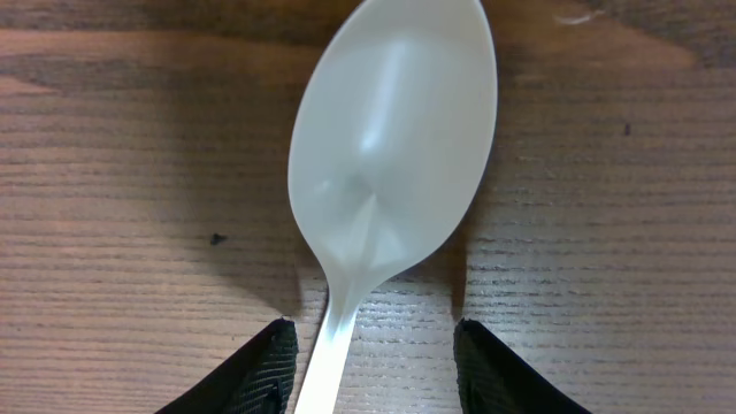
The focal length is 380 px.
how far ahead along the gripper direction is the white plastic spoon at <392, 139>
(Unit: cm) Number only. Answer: 1
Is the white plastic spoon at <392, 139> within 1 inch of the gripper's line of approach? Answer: no
